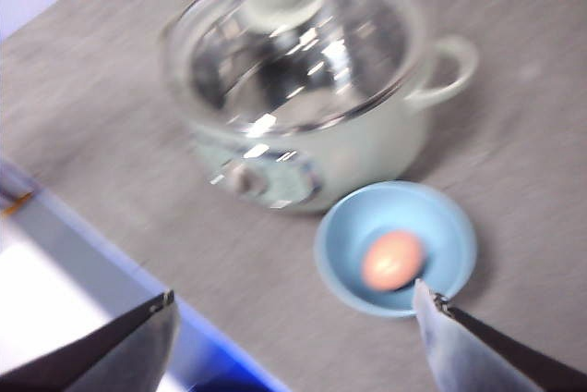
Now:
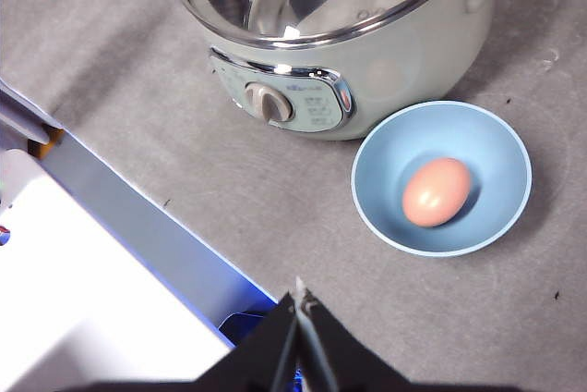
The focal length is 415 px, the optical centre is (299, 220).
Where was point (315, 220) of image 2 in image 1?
[284, 284]
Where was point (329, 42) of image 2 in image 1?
[299, 130]
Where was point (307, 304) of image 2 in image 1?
on the gripper
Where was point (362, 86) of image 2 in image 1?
[328, 167]
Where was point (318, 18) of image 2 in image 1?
[286, 111]
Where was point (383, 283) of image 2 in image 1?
[347, 344]
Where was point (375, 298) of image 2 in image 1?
[340, 358]
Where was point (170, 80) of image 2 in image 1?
[150, 155]
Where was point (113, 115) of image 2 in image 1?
[91, 183]
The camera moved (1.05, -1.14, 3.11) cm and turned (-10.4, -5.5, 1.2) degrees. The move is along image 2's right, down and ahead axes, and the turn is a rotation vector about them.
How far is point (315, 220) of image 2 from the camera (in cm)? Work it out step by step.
Match in image 1: (284, 284)
Lens distortion: small
Corrected for the turn = (284, 284) rotated by (10.4, 5.5, -1.2) degrees = (324, 208)
Shift in y = 208 − 220 = -12 px
Pixels from centre = 208 − 220 = -12 px
Depth = (focal length × move down − pixels from centre × move ahead) / shift = (415 × (-1.14) − (-12) × 3.11) / (-12) = (-473.1 − (-37.32)) / (-12) = -435.78 / (-12) = 36.3 cm
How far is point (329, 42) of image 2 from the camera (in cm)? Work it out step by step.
Match in image 1: (299, 130)
Lens distortion: small
Corrected for the turn = (299, 130) rotated by (10.4, 5.5, -1.2) degrees = (337, 46)
Shift in x = 337 − 329 = 8 px, too small to triangulate
Depth ≈ 26.3 cm
